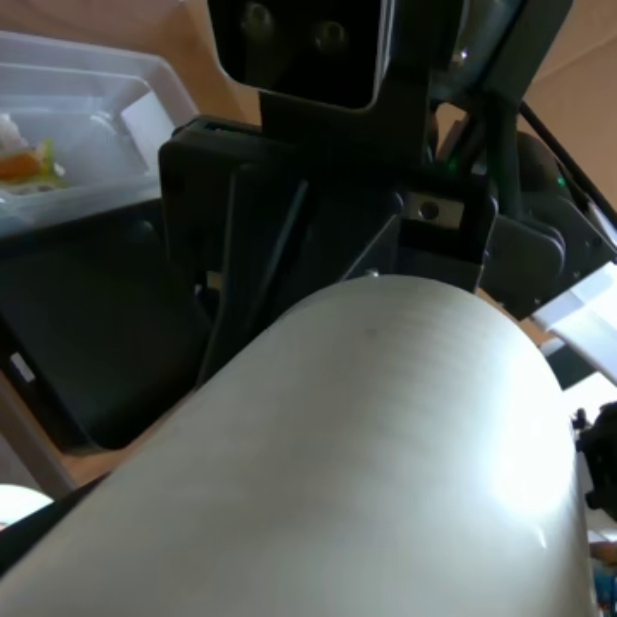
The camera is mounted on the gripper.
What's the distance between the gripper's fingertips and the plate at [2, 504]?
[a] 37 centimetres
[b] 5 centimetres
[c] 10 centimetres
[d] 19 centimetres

[a]

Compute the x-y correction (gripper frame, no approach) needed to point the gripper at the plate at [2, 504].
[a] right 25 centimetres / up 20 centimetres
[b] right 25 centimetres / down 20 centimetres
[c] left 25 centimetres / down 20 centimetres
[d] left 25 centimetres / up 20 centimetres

[c]

